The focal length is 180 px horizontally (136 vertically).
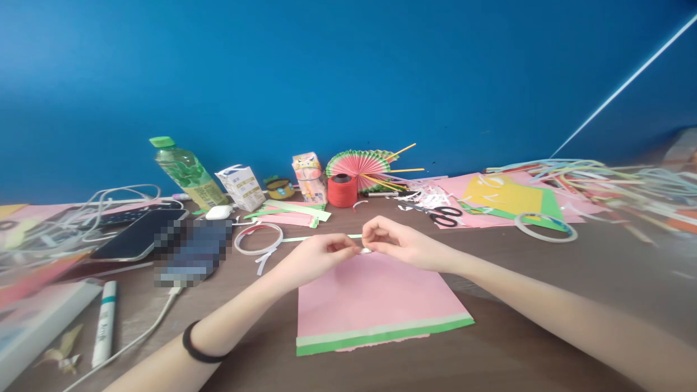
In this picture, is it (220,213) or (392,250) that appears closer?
(392,250)

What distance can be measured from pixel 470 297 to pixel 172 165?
0.558 m

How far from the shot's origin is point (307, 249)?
0.695 ft

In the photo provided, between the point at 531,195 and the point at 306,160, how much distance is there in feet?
1.788

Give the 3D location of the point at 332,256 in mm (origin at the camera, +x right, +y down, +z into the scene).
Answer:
(-19, 97, 213)

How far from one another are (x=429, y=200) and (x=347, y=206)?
0.199 meters

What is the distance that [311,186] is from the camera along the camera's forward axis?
1.413 feet

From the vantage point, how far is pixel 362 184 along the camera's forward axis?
450 millimetres

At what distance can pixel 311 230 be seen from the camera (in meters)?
0.358

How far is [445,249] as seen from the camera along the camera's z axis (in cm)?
21.2

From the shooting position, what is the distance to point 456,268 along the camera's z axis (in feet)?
0.654

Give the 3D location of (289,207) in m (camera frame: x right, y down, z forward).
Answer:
(-0.136, 0.034, 0.401)

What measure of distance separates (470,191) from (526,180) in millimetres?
171

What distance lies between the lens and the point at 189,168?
328mm

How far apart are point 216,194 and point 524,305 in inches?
21.89

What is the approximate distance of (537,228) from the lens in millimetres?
368

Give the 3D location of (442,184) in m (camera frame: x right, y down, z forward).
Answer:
(0.255, -0.042, 0.503)

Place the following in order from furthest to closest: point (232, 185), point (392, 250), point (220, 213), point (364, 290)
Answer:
point (220, 213)
point (232, 185)
point (364, 290)
point (392, 250)

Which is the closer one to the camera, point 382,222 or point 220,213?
point 382,222

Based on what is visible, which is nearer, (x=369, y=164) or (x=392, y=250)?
(x=392, y=250)

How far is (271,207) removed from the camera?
1.325 feet

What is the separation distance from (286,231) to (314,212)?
7.7cm

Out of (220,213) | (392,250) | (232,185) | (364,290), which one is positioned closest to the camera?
(392,250)
